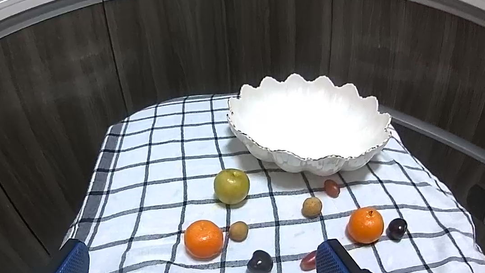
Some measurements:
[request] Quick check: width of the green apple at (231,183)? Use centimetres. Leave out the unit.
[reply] 4.6
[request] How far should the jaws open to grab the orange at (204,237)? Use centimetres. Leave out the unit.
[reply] 4.4
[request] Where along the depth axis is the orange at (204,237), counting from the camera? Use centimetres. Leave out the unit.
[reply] 29.5
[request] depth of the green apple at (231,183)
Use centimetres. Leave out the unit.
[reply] 35.1
